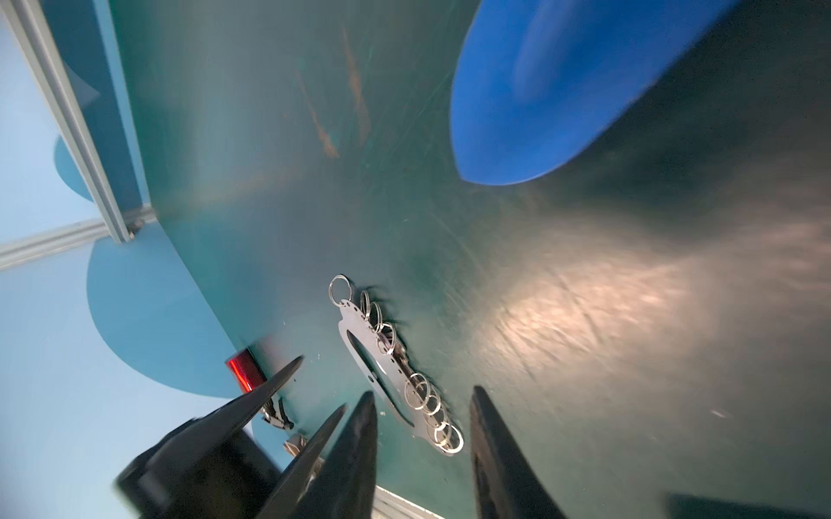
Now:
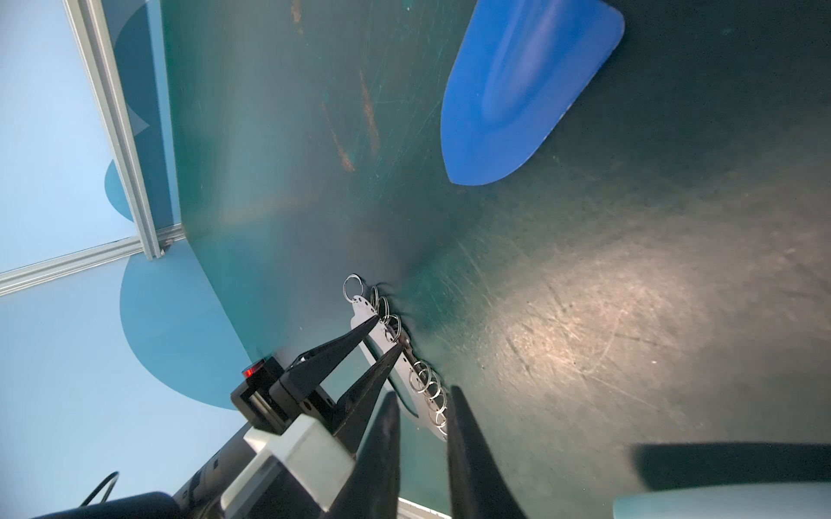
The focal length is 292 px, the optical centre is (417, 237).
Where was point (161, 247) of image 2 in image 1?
[130, 229]
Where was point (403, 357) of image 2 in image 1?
[397, 368]
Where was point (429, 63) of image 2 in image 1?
[437, 19]
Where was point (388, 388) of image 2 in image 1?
[378, 393]
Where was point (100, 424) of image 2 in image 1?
[74, 418]
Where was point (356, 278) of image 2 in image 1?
[343, 279]
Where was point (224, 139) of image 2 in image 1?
[186, 113]
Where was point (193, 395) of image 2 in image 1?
[175, 384]
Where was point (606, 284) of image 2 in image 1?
[663, 318]
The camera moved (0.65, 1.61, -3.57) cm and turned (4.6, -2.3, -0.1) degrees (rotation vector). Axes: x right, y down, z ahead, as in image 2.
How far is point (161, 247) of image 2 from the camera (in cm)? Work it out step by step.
Match in image 1: (130, 229)
Lens distortion: small
With the camera's turn undone = (130, 229) rotated by (-4.6, 2.3, 0.1) degrees = (152, 252)
Disparity in x = 152 − 161 = -9 px, too small to triangulate
Depth by eye ≈ 82.4 cm
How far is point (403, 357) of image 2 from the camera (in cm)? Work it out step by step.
Match in image 1: (397, 368)
Lens distortion: small
With the camera's turn undone = (397, 368) rotated by (-4.6, 2.3, 0.1) degrees = (408, 397)
Disparity in y = 397 − 357 = 40 px
Pixels from centre = 397 − 237 = 160 px
Depth = (focal length × move down − pixels from centre × move ahead) ÷ disparity = (292 × 1.61 − 160 × (-3.57)) ÷ 40 = (470.12 − (-571.2)) ÷ 40 = 1041.32 ÷ 40 = 26.0 cm
